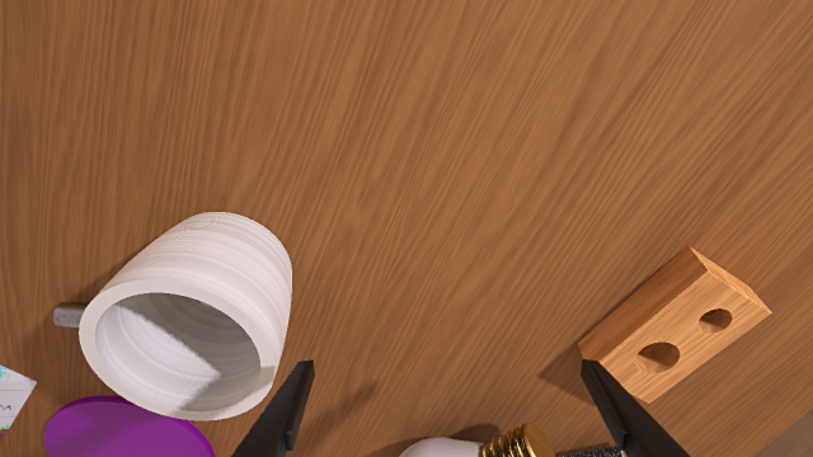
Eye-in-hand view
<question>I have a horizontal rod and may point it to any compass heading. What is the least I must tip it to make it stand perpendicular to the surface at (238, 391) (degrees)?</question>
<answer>1 deg.</answer>
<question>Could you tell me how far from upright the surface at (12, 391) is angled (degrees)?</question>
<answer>61 deg.</answer>
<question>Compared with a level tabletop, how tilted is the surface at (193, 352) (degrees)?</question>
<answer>84 deg.</answer>
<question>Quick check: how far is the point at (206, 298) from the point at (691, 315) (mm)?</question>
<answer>175 mm.</answer>
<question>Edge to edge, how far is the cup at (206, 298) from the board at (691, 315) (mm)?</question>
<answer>124 mm.</answer>
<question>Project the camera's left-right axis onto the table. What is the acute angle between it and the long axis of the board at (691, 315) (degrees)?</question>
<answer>57 deg.</answer>
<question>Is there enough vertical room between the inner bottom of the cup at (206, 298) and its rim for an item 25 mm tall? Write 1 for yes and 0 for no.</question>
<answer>1</answer>
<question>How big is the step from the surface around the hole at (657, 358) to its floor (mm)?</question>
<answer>12 mm.</answer>
